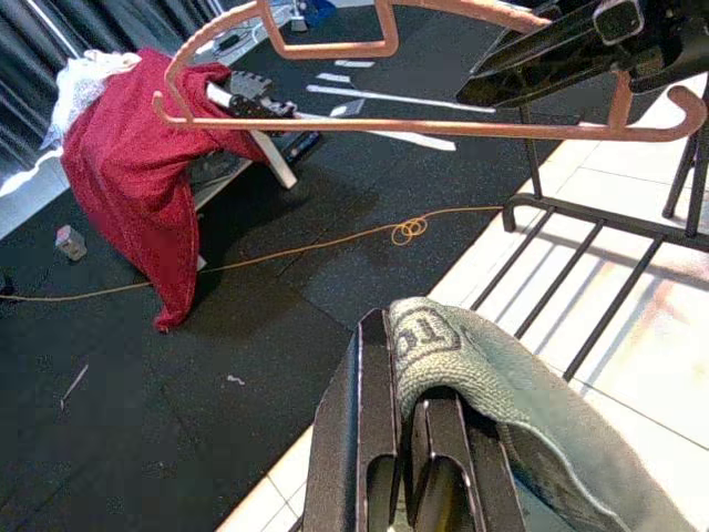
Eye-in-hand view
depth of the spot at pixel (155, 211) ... 47 inches
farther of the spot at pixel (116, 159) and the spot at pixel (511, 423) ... The spot at pixel (116, 159)
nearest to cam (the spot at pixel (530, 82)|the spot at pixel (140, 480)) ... The spot at pixel (530, 82)
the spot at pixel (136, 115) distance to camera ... 51 inches
